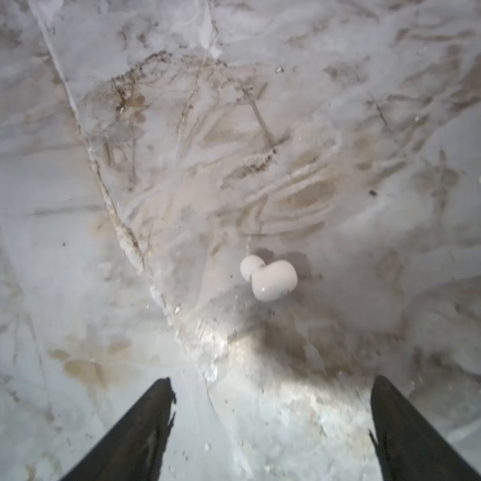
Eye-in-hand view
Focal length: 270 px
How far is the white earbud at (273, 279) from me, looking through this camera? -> 0.121 metres
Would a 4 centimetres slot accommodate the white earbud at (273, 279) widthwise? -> yes
